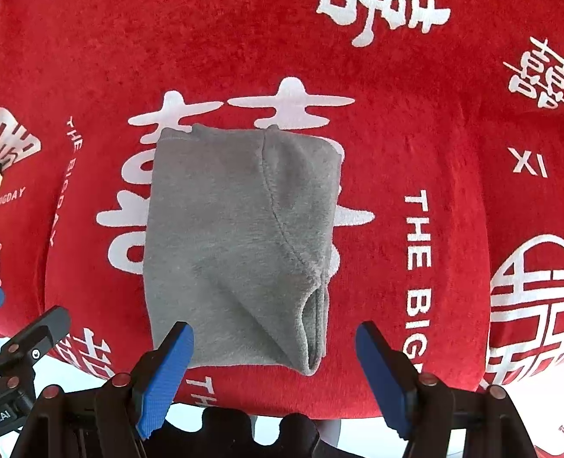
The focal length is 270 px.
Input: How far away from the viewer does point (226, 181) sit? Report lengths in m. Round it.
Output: 0.28 metres
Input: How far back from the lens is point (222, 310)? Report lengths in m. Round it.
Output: 0.26 metres
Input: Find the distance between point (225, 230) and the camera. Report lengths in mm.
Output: 265 millimetres
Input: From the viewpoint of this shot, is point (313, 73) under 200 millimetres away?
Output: nope
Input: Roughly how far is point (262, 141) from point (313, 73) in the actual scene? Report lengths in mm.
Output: 173 millimetres
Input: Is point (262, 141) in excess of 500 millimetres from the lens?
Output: nope
